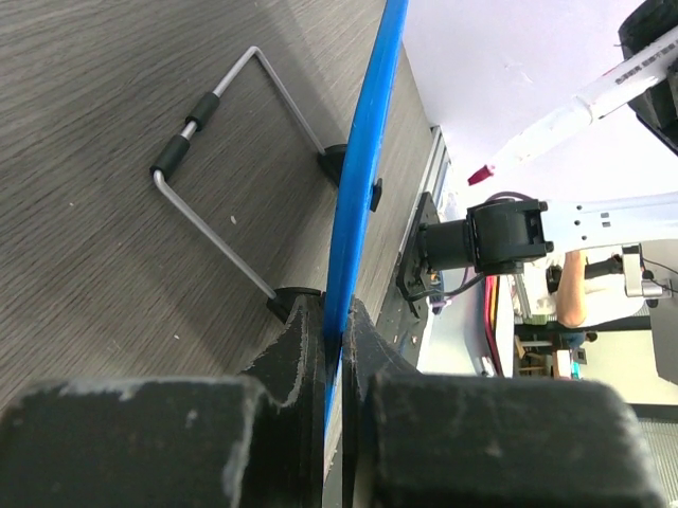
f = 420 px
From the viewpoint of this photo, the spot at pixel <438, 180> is 27.7 in away.
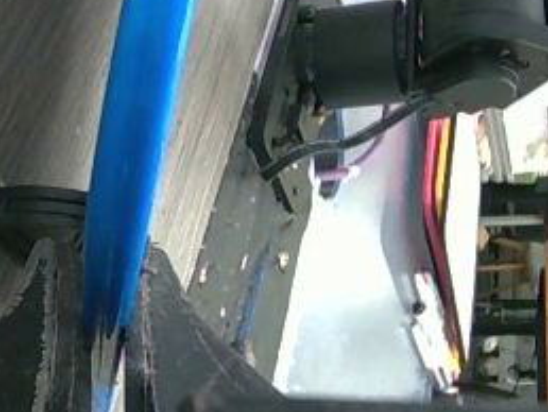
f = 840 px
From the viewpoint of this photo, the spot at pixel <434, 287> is 33.4 in away.
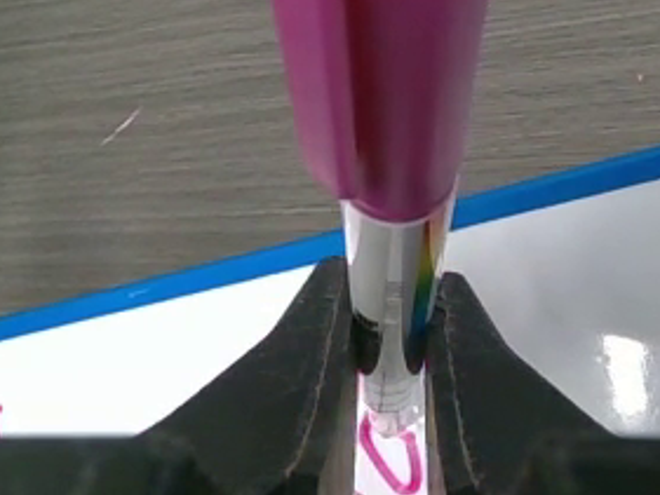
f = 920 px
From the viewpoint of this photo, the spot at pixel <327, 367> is 4.0 in away.
